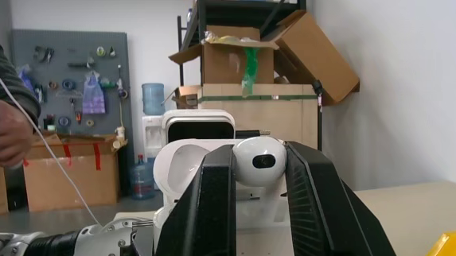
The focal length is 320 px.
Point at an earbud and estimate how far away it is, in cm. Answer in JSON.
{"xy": [259, 155], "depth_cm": 9.5}
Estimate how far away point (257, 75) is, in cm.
102.2
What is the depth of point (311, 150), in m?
0.09
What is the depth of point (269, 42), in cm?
101.1
